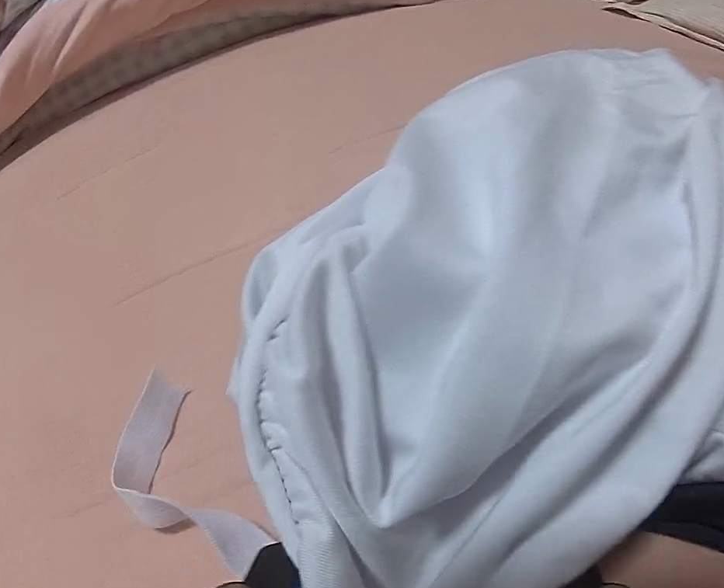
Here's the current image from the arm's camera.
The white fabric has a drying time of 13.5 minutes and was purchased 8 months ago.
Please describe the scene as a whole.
A bunched piece of white fabric rests on a peach-coloured surface that resembles a bed sheet, with a pale strap trailing to its left. More folded fabric, including a checked area, is visible at the upper left. Dark objects appear along the bottom edge.
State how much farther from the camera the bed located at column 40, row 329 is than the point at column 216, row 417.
roughly 2.8 inches
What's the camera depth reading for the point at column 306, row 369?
roughly 3.5 inches
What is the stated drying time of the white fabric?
13.5 minutes
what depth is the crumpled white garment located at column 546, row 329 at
roughly 3.1 inches
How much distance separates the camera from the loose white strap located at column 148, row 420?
roughly 6.5 inches
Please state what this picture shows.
The picture shows a crumpled piece of white fabric with a loose strap, lying on a peach-coloured sheet.
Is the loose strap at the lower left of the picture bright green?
No, the loose strap is white.
